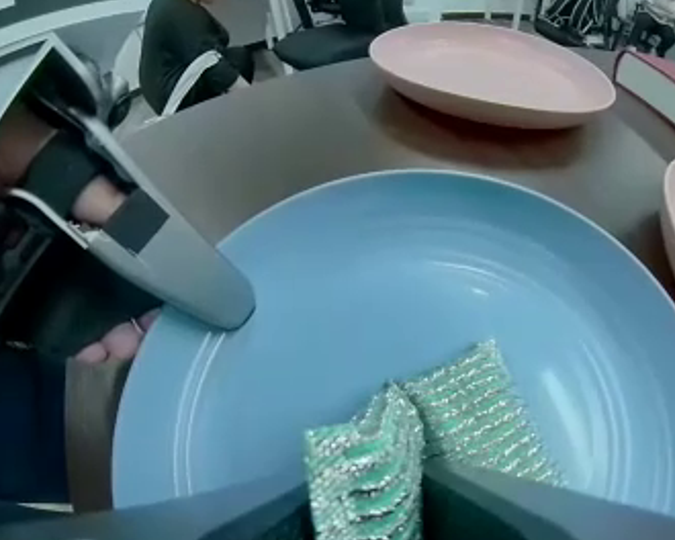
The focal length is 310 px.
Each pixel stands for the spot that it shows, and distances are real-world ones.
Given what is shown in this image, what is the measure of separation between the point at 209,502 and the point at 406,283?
12.2cm

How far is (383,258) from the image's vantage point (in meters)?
0.16

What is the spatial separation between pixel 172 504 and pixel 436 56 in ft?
1.40

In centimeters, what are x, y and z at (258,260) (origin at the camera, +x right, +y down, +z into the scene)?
(-3.8, -0.5, 15.0)

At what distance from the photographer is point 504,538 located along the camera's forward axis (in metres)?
0.05

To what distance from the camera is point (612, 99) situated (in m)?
0.20

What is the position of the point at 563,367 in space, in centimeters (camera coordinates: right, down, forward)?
(10.2, 4.2, 11.2)

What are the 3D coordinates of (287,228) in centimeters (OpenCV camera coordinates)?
(-2.4, -2.0, 15.3)

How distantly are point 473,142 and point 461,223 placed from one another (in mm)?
117

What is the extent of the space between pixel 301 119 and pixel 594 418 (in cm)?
31.0

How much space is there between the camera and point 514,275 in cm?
14.1

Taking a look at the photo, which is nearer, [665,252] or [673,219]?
[673,219]

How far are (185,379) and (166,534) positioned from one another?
8.6cm

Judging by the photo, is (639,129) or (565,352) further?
(639,129)

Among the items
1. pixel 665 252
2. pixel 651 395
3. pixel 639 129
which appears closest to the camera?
pixel 651 395

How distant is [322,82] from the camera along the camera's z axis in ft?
1.07

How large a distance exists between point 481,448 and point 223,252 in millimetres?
139

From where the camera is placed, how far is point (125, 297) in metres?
0.13

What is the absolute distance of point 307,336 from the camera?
0.14 m

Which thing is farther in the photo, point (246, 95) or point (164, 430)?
point (246, 95)

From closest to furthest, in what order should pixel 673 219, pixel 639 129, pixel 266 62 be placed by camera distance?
pixel 673 219, pixel 639 129, pixel 266 62

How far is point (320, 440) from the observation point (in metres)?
0.08

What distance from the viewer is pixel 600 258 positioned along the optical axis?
12.4 cm
